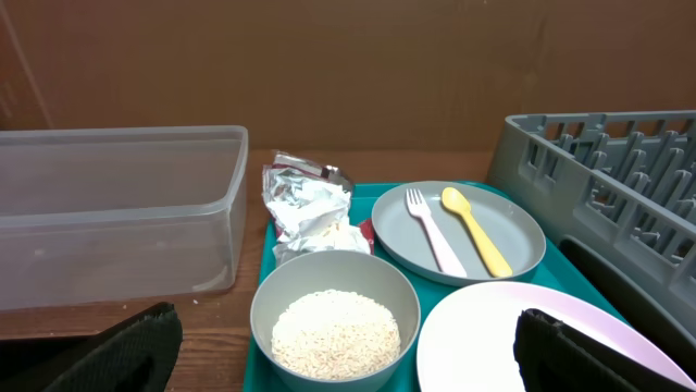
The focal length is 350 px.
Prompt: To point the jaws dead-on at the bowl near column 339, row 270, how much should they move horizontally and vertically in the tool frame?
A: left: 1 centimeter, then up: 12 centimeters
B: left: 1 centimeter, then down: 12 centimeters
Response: B

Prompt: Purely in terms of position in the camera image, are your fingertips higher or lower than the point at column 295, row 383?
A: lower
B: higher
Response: B

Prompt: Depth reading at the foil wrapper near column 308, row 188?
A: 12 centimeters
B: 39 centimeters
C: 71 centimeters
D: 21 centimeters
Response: B

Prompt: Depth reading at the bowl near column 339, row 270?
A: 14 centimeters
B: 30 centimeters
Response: B

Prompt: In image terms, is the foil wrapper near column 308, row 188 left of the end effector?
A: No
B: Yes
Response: B

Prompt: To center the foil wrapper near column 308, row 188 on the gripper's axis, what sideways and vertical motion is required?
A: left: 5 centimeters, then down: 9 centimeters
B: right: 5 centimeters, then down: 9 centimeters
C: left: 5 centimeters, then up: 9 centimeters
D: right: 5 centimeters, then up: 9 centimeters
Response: A

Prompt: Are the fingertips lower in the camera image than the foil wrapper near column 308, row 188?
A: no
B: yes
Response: B

